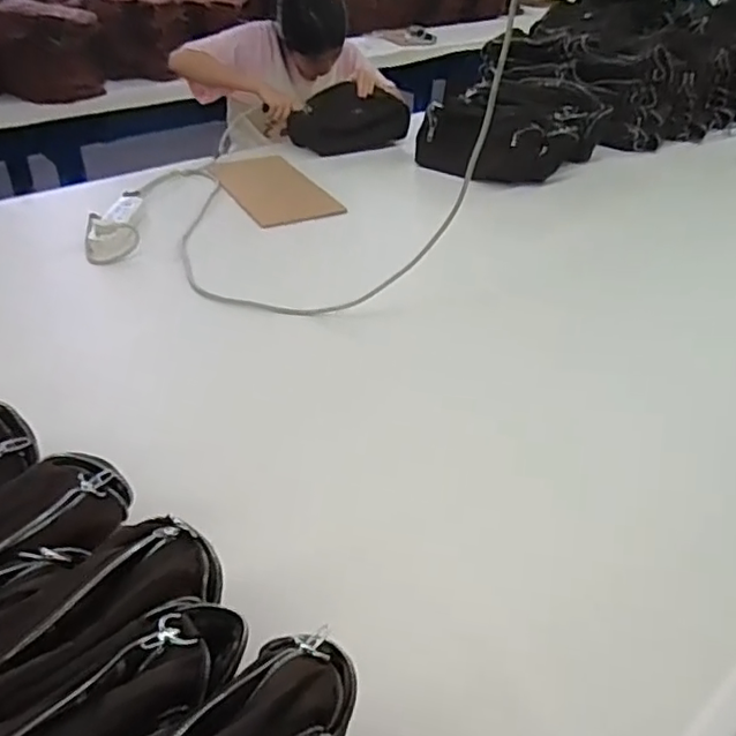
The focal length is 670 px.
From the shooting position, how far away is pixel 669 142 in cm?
194.8

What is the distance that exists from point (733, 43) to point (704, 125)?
0.462 m

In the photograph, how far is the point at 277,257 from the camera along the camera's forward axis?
1.245 metres

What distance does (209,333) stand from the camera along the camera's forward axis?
1.123m

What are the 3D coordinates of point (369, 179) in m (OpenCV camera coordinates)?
(0.004, -0.470, 1.671)

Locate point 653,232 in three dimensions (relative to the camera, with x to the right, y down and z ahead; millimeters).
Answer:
(616, -293, 1451)

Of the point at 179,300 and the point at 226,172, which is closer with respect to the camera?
the point at 179,300

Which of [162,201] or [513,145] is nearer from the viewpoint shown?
[162,201]

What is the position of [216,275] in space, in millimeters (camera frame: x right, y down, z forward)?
(-269, -165, 1186)

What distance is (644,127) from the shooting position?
1.853m

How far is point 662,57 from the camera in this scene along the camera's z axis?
1.778m

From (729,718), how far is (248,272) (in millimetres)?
944

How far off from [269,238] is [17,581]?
0.923 metres

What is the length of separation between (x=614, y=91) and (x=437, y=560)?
1.465m

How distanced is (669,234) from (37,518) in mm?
1374

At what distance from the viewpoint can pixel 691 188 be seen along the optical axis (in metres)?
1.719

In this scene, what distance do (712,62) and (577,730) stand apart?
2.052 metres

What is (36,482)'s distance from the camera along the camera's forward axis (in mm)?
563

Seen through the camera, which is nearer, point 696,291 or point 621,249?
point 696,291

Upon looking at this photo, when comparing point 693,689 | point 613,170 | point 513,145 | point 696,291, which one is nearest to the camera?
point 693,689

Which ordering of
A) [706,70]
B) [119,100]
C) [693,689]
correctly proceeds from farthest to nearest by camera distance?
[119,100] > [706,70] > [693,689]

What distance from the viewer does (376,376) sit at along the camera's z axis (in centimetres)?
103.6

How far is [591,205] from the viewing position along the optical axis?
1.554 m
